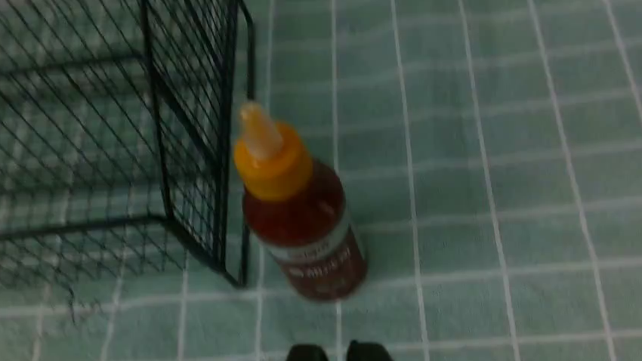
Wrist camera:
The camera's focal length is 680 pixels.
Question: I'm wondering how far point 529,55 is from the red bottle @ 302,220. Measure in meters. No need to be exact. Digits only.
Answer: 0.24

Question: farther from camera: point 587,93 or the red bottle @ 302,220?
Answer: point 587,93

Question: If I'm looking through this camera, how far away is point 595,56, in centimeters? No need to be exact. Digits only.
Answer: 46

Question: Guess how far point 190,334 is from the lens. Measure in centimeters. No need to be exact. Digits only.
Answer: 41

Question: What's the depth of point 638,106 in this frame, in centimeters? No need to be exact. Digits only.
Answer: 44

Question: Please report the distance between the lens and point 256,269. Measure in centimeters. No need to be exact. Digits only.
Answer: 43

